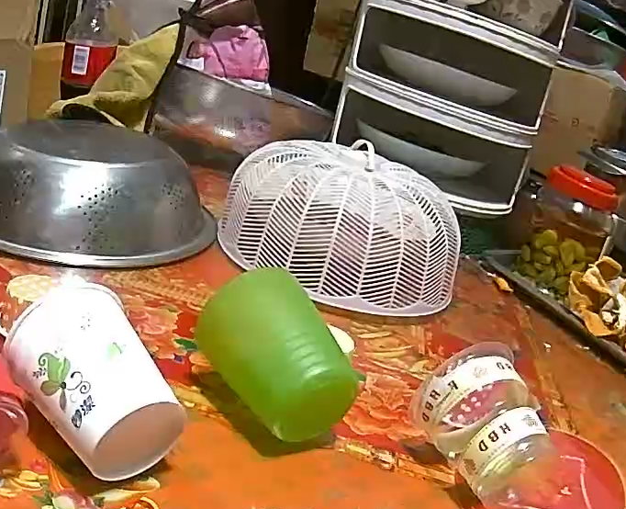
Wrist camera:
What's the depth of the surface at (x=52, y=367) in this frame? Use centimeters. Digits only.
29.5
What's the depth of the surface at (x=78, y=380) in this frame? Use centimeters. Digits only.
28.9
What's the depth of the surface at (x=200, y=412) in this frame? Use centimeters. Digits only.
38.0
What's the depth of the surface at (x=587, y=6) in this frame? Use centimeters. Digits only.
104.2
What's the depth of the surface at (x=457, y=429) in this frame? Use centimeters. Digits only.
36.5
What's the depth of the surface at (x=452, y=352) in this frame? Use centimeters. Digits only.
55.6
